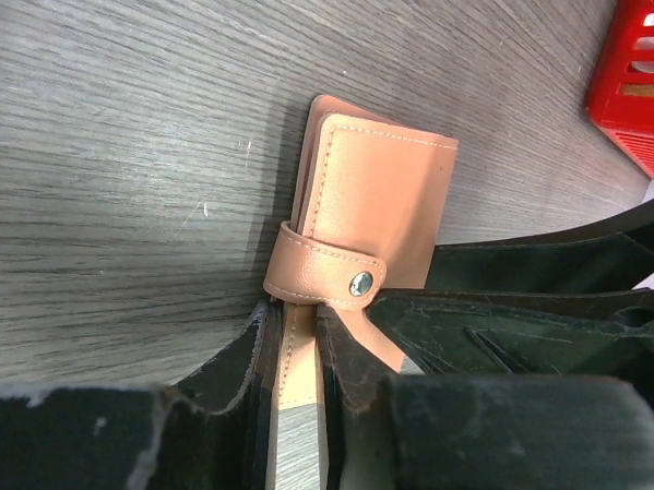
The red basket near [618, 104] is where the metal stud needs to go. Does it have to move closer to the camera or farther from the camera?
Farther.
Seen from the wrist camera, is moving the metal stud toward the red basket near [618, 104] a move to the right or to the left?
Right.
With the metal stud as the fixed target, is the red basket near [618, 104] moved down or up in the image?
Down.
